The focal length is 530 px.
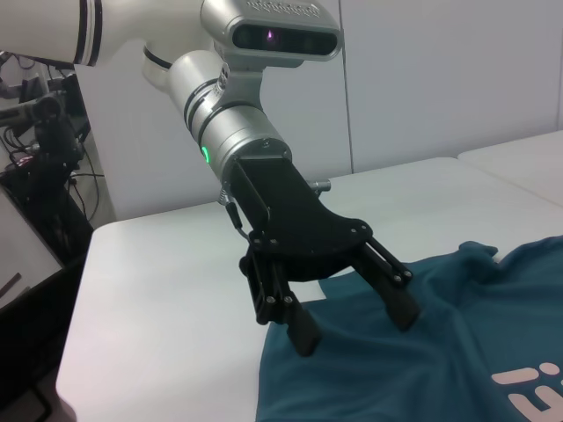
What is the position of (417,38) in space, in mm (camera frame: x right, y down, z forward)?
(208, -278, 856)

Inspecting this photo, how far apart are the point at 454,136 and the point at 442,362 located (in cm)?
59.9

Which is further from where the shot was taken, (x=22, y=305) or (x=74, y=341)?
(x=22, y=305)

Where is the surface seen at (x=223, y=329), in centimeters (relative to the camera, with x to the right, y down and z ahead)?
(-6.3, 11.5, 52.2)

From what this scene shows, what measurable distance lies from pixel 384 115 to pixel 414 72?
83 millimetres

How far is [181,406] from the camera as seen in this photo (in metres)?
0.428

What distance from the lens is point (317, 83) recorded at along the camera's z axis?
845 millimetres

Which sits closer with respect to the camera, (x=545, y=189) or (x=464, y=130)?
(x=545, y=189)

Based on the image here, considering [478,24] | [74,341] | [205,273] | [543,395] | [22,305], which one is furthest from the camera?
[478,24]

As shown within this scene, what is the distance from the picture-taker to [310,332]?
27.5cm

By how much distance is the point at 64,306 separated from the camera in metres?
0.795

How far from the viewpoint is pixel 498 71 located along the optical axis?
911 mm

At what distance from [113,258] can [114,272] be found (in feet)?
0.158

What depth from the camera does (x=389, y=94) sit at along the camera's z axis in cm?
88.0

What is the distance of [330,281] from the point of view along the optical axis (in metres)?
0.569

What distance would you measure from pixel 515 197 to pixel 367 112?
0.916 ft

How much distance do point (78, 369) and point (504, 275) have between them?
415 mm

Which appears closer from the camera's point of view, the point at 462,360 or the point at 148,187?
the point at 462,360

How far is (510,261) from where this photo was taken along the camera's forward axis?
1.770ft

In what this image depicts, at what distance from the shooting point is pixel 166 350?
50.3cm

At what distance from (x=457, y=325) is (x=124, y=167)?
0.577 meters

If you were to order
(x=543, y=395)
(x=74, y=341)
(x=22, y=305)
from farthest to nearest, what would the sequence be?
1. (x=22, y=305)
2. (x=74, y=341)
3. (x=543, y=395)

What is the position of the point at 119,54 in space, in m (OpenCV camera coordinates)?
(-0.240, -0.226, 0.770)
